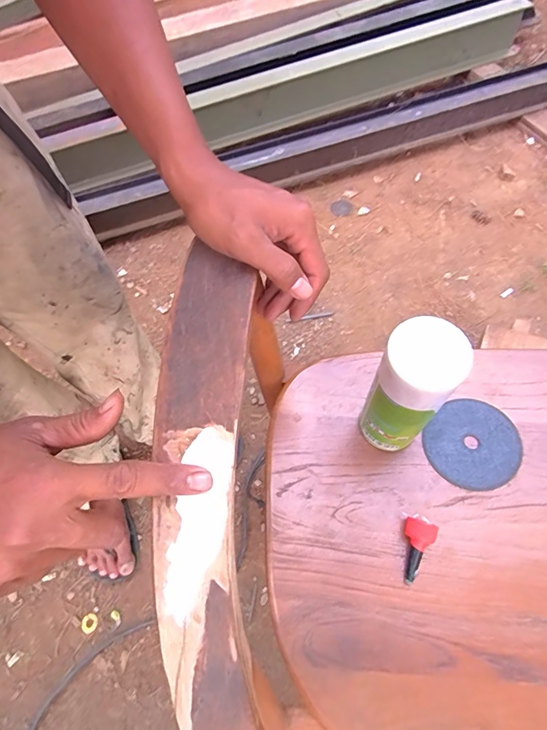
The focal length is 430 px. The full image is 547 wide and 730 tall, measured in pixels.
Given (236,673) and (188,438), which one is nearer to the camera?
(236,673)

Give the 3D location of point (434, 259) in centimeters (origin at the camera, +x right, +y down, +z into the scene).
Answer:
(45.3, -29.6, 121.0)

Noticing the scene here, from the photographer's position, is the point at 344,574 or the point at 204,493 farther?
the point at 344,574

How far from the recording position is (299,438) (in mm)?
492

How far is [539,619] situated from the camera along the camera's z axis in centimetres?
40.3

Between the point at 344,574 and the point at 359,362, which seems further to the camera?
the point at 359,362

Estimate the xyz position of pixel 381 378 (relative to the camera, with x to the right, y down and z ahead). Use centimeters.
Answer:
(9.2, 1.2, 36.5)

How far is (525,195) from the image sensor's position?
135.0cm

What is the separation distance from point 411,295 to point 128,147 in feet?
3.244

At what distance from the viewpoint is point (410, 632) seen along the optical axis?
407 mm

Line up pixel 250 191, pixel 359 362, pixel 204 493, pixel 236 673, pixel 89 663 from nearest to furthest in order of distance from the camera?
pixel 236 673
pixel 204 493
pixel 250 191
pixel 359 362
pixel 89 663

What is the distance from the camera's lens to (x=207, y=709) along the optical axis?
0.678 ft

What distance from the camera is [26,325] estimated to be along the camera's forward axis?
0.580m

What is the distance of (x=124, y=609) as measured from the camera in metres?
0.838

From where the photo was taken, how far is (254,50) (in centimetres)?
149.1

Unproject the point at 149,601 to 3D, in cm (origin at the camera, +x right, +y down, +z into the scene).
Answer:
(-24.5, 46.6, 84.8)

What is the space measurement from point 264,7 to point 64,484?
1965mm

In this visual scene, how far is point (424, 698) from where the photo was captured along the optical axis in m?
0.383

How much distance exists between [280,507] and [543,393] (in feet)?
1.079

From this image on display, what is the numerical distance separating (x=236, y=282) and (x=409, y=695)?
0.392m

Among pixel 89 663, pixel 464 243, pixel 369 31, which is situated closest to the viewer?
pixel 89 663

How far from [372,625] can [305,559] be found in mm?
85

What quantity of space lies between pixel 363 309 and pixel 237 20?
1.247m
